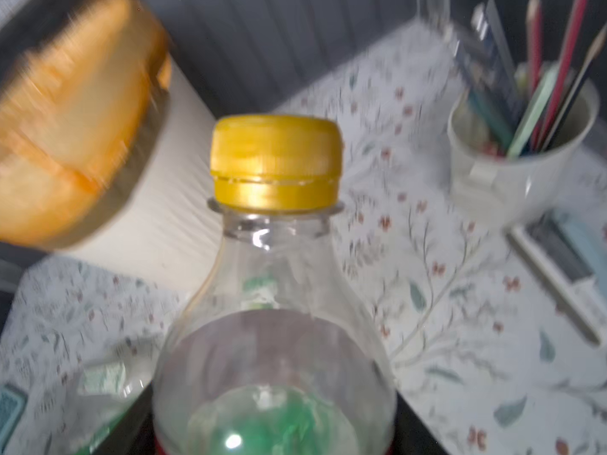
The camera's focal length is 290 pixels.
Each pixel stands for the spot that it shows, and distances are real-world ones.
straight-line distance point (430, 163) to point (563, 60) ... 16.1 cm
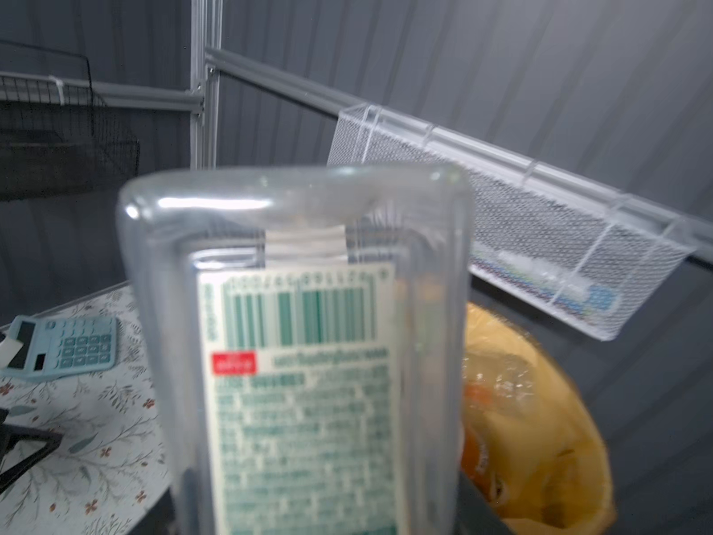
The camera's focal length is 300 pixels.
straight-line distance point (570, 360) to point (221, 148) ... 79.8 cm
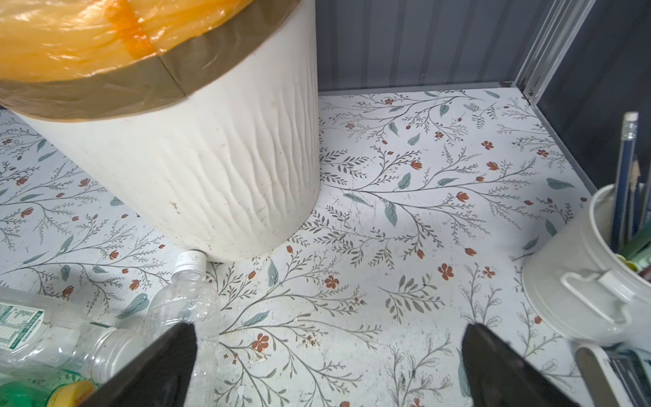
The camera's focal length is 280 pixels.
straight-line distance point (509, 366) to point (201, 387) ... 25.5 cm
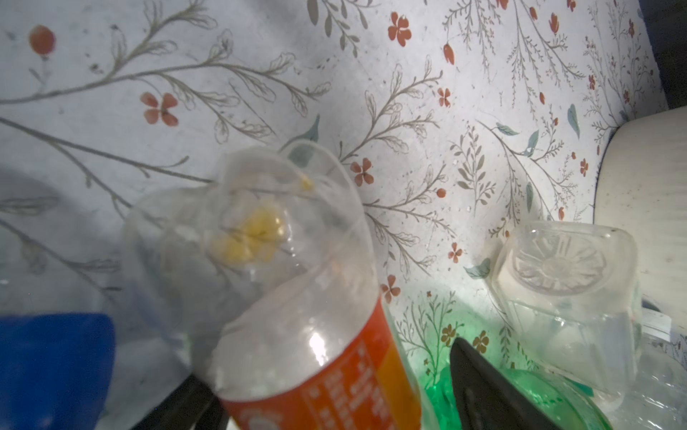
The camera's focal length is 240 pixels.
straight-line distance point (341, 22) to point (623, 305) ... 18.5 cm
